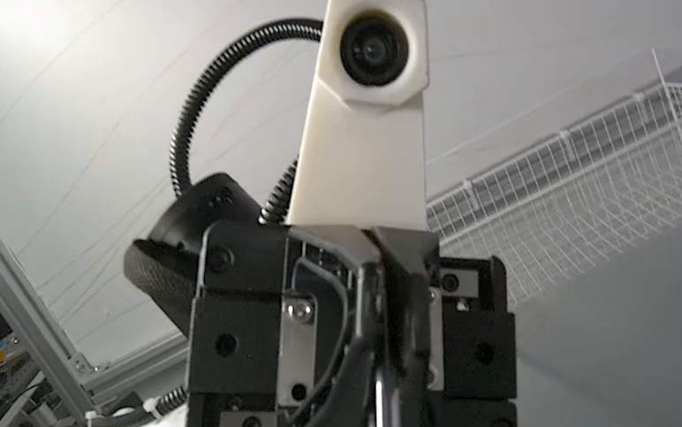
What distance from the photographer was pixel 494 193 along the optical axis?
0.671 m

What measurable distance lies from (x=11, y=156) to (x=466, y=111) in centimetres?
51.5

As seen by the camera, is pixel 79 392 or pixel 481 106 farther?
pixel 79 392

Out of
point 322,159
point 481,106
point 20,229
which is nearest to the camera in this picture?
point 322,159

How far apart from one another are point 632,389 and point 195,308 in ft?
2.316

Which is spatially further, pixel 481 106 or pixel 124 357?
pixel 124 357

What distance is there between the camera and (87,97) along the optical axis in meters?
0.689

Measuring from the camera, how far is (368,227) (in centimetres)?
20.1

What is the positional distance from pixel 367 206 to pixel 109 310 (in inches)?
24.38

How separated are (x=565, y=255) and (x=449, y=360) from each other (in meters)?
0.544

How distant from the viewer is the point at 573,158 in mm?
656

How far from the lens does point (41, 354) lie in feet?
2.425

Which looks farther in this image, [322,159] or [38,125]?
[38,125]

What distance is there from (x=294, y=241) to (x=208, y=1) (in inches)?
21.33

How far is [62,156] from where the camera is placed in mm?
704

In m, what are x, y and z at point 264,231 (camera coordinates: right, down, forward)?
(-0.022, 0.005, 0.187)

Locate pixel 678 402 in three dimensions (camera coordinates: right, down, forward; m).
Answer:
(0.437, 0.229, 0.725)

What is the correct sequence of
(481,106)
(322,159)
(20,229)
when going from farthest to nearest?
(20,229) → (481,106) → (322,159)

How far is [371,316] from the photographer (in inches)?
4.26

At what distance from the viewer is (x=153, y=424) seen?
0.392 metres

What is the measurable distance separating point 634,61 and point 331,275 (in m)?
0.620

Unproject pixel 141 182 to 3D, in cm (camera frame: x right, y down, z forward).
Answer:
(-22.2, -3.1, 70.6)

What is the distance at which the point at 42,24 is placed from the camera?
0.675 m
